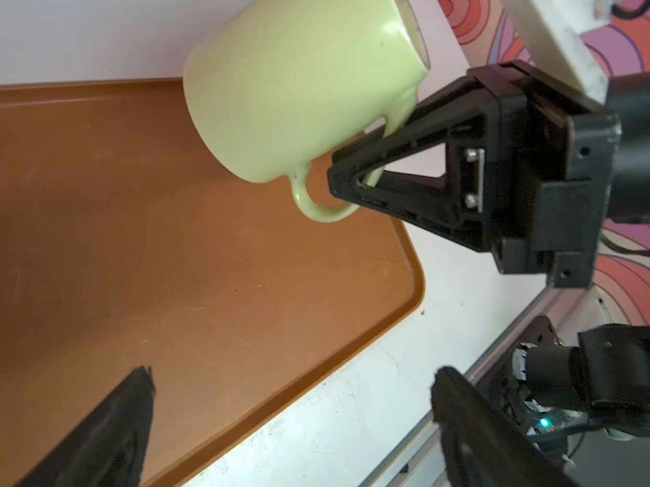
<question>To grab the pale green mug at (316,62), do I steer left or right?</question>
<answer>Right, that's it.</answer>
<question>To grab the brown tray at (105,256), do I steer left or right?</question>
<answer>Left, that's it.</answer>
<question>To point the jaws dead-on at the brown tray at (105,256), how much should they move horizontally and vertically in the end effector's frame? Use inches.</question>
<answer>Shift 5.1 inches to the left and 2.3 inches down.</answer>
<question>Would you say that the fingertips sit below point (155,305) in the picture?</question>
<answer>Yes.</answer>
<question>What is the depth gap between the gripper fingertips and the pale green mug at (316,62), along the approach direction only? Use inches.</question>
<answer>About 3.8 inches, forward only.</answer>
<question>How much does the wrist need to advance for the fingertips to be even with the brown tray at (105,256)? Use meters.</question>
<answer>Something like 0.135 meters.</answer>
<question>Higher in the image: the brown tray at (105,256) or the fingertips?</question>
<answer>In the image, the brown tray at (105,256) appears higher than the fingertips.</answer>
